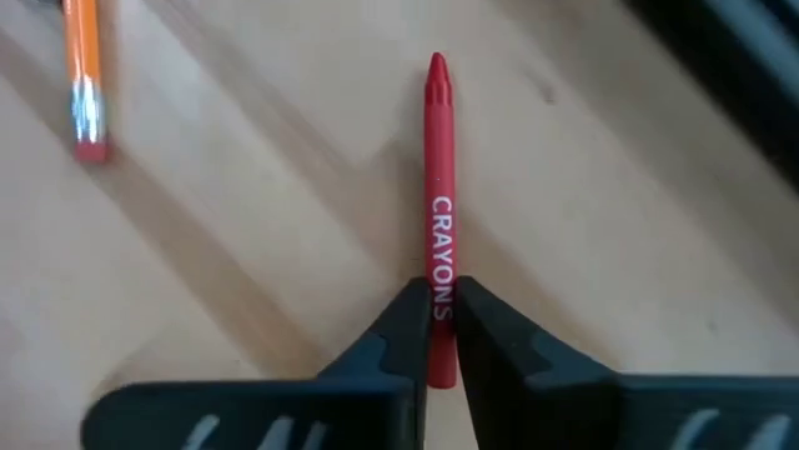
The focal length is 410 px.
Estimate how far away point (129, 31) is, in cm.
10.9
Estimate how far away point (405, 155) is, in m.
0.109
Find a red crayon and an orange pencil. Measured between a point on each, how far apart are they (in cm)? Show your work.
Red crayon: at (440, 120), depth ≈ 10.1 cm
Orange pencil: at (88, 44), depth ≈ 10.5 cm
Gap in the image plane ≈ 9.4 cm
Depth gap = 10.5 − 10.1 = 0.4 cm
Distance = √(gap in the image plane² + depth gap²) = √(9.4² + 0.4²) = 9.4 cm
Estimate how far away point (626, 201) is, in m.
0.108
